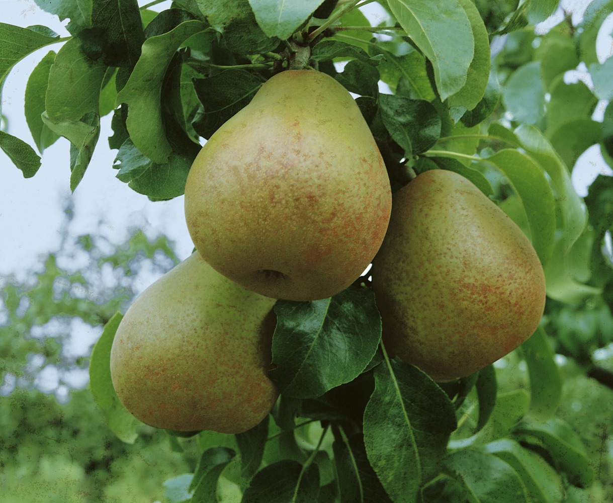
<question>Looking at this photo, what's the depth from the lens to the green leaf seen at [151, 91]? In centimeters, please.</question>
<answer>37.0 cm</answer>
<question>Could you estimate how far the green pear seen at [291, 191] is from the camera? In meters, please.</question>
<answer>0.329 m</answer>
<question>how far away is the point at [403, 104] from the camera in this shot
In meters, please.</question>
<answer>0.412 m</answer>
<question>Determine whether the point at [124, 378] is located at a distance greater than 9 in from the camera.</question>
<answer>yes</answer>
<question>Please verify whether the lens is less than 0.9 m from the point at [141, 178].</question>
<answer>yes</answer>
